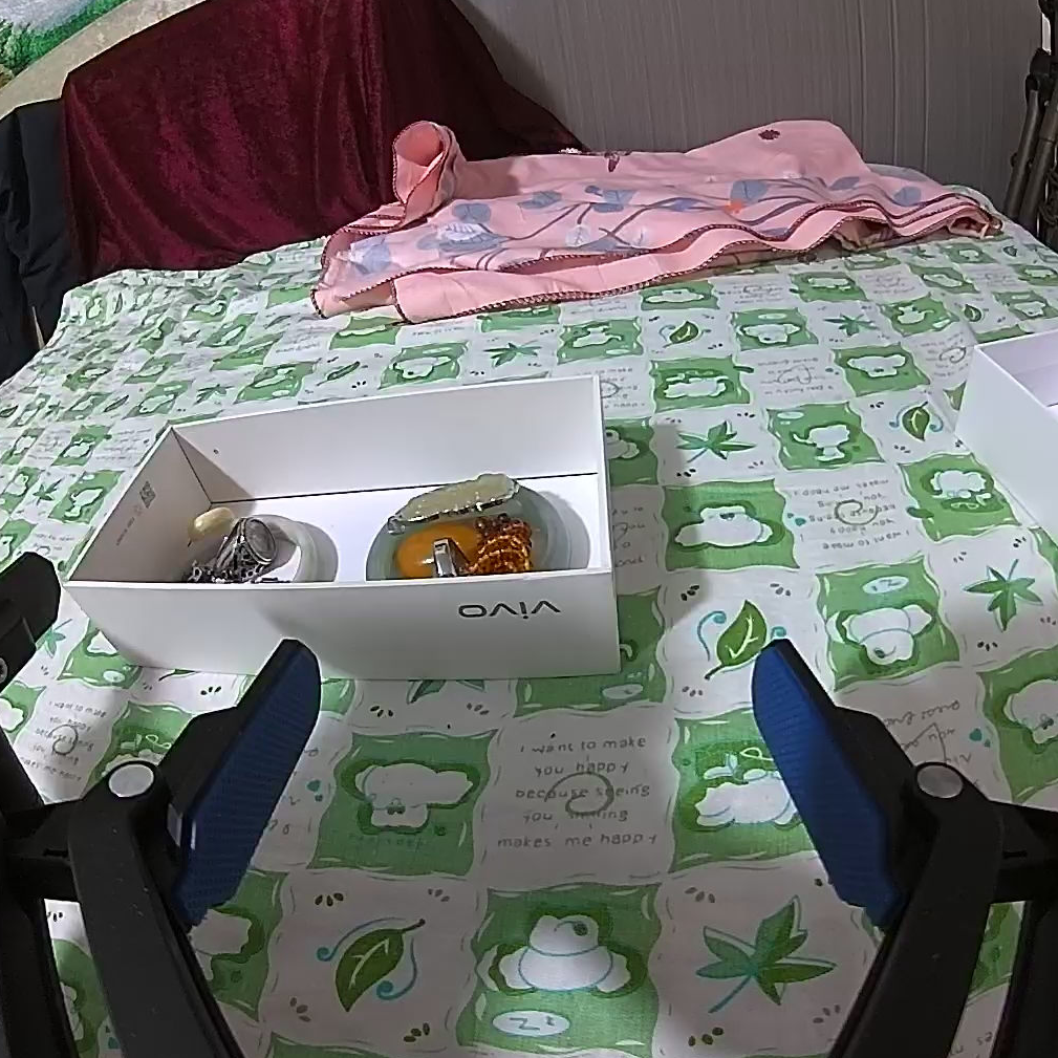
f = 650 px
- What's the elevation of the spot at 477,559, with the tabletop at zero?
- 18 mm
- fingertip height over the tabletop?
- 49 mm
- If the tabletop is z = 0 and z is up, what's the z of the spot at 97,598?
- 37 mm
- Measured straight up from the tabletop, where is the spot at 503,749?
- 0 mm
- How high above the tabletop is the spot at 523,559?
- 16 mm
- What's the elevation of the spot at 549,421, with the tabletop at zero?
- 26 mm
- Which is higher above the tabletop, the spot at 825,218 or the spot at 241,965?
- the spot at 825,218
